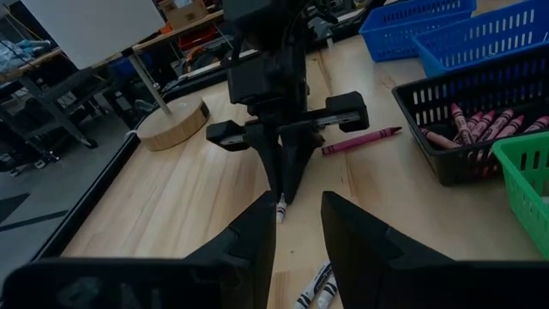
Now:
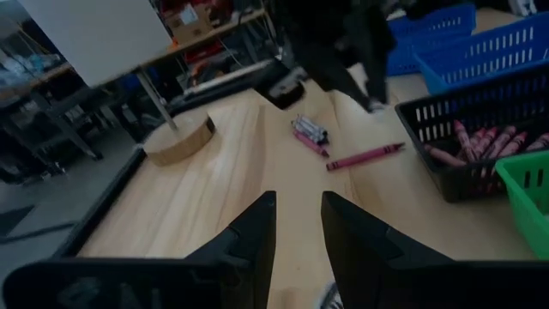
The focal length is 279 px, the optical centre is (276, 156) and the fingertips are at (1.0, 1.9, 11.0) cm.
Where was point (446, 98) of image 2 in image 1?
[444, 81]
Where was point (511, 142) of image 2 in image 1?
[508, 125]
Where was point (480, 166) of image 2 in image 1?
[477, 149]
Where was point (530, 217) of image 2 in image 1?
[527, 200]
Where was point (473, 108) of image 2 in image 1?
[470, 91]
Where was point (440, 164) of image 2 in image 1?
[437, 147]
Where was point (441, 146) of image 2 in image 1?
[437, 130]
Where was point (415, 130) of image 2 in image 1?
[412, 113]
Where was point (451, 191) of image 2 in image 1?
[447, 175]
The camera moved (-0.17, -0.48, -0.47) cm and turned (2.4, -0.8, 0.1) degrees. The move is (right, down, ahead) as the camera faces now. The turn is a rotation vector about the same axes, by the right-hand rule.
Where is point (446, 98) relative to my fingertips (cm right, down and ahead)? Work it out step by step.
In image 1: (444, 81)
Lens distortion: small
Corrected for the turn = (444, 81) rotated by (-2.4, 0.8, -0.1) degrees = (447, 93)
Disparity in y = 93 - 98 = -5 px, too small to triangulate
Depth: about 27.5 cm
Right of the camera: about 17.0 cm
Down from the camera: about -5.9 cm
Offset = (right, down, depth) - fingertips = (17.0, -5.9, 27.5) - (1.0, 1.9, 11.0) = (16.0, -7.8, 16.5) cm
Would the fingertips close on that exact spot? no
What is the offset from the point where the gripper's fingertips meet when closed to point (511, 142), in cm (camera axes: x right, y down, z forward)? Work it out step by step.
In image 1: (508, 125)
Lens distortion: small
Corrected for the turn = (508, 125) rotated by (-2.4, 0.8, -0.1) degrees = (514, 136)
Disparity in y = 136 - 142 = -6 px, too small to triangulate
Depth: about 25.5 cm
Right of the camera: about 21.8 cm
Down from the camera: about -1.4 cm
Offset = (right, down, depth) - fingertips = (21.8, -1.4, 25.5) - (1.0, 1.9, 11.0) = (20.8, -3.3, 14.5) cm
Would the fingertips close on that exact spot? no
